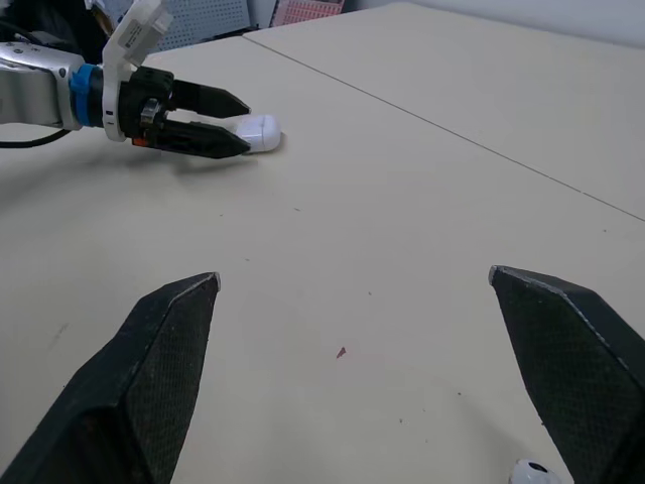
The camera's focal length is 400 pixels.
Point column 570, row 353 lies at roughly 0.070 m from the camera.
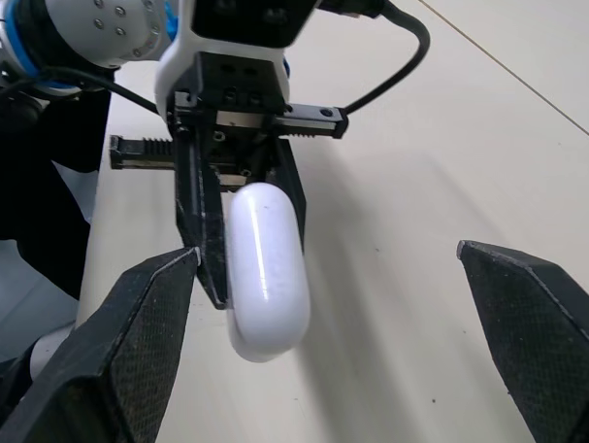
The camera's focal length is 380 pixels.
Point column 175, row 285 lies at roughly 0.086 m from the camera.
